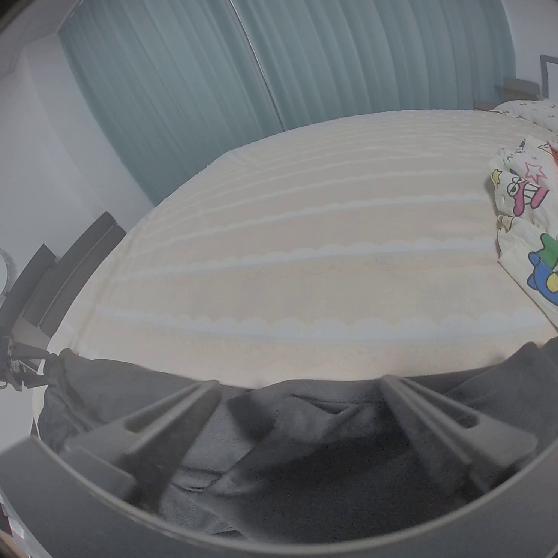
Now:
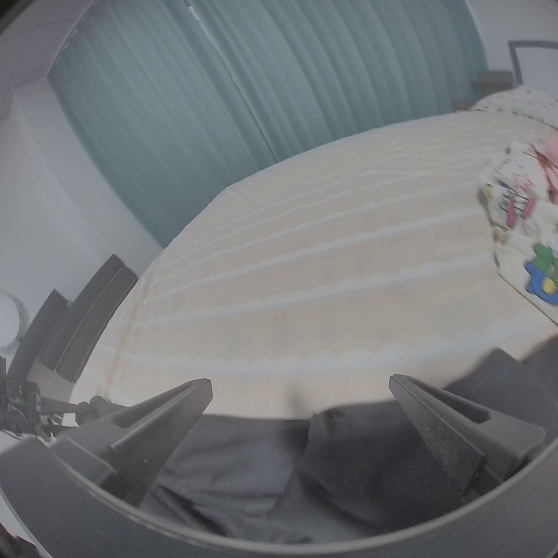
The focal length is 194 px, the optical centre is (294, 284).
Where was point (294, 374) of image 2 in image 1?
[257, 338]
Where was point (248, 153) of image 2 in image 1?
[255, 119]
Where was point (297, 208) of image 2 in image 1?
[294, 173]
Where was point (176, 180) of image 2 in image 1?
[177, 140]
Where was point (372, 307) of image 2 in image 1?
[354, 276]
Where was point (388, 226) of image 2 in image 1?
[386, 198]
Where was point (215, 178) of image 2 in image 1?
[218, 141]
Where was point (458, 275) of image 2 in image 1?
[454, 256]
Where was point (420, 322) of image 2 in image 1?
[406, 299]
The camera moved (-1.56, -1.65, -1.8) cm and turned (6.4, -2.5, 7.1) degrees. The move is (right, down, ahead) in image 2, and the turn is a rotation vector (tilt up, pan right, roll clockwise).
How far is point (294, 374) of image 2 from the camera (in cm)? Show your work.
In image 1: (257, 338)
Lens distortion: small
With the camera's turn undone = (257, 338) rotated by (-6.4, 2.5, -7.1) degrees = (273, 366)
Disparity in x = 273 - 294 = -21 px
Pixels from centre = 273 - 294 = -21 px
Depth = (focal length × move right - pixels from centre × move ahead) / disparity = (194 × (-1.56) - (-21) × (-1.8)) / (-21) = (-302.64 - 37.8) / (-21) = -340.44 / (-21) = 16.2 cm
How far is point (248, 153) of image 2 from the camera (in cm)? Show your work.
In image 1: (255, 119)
Lens distortion: too large to triangulate
Depth by eye ≈ 123.8 cm
